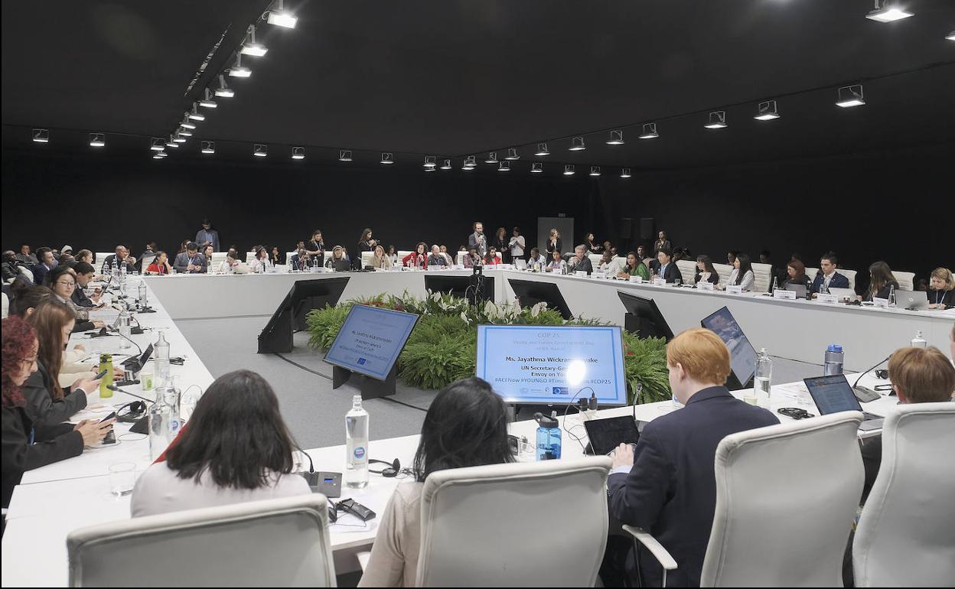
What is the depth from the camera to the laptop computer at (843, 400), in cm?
287.7
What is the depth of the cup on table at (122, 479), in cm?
196.0
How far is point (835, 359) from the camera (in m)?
3.529
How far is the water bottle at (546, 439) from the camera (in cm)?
217.8
